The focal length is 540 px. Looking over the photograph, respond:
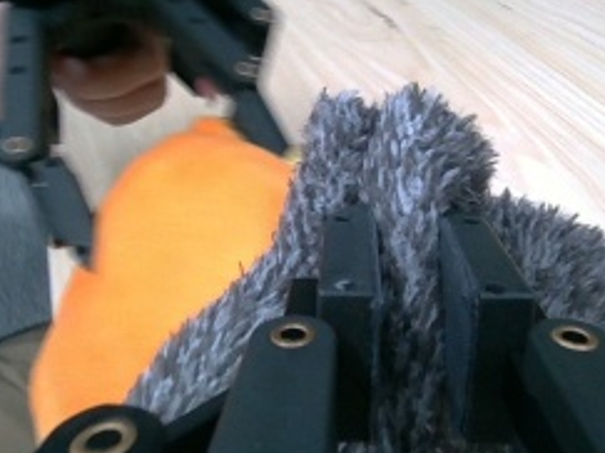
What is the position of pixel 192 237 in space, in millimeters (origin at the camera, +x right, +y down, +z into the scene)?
(-28, 3, 144)

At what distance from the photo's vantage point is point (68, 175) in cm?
16.1

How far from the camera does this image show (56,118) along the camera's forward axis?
0.17 m

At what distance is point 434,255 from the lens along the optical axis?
0.09 m

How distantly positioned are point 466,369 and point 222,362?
0.04m

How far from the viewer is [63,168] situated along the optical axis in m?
0.16

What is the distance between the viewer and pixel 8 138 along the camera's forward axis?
6.39 inches

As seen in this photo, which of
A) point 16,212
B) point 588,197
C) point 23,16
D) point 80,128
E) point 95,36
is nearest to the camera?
point 23,16

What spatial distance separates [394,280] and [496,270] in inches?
0.77

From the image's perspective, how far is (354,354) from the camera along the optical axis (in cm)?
7.2

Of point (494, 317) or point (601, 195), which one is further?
point (601, 195)

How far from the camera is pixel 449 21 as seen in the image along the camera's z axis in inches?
15.43

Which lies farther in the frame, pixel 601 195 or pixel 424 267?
pixel 601 195

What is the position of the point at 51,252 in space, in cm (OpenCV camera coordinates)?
(-13.5, 1.4, 30.4)

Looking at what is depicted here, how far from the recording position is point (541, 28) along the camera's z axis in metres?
0.36

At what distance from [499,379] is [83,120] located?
37.7 cm

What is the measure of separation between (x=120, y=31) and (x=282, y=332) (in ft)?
0.58

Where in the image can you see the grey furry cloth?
(407, 220)
